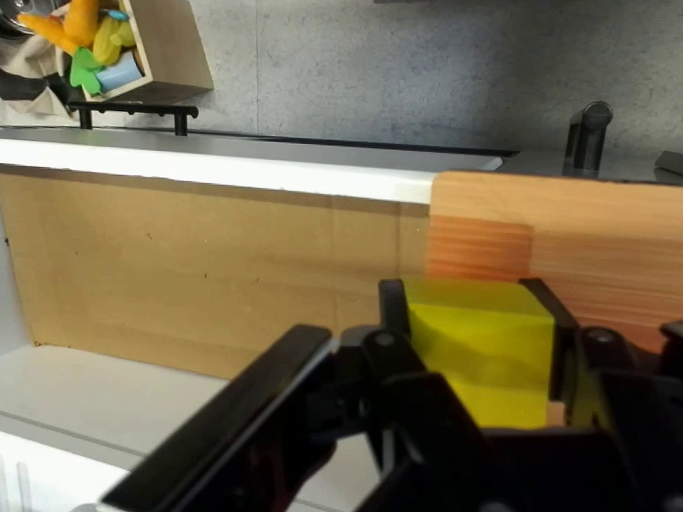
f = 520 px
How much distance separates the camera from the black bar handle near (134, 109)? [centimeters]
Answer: about 74.0 cm
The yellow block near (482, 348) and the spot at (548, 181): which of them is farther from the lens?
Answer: the spot at (548, 181)
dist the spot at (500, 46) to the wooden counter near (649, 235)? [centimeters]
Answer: about 58.4 cm
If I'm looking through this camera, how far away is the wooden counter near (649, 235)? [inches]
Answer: about 6.4 in
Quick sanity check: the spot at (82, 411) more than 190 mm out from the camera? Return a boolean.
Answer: true
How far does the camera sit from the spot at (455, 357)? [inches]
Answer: about 5.6 in
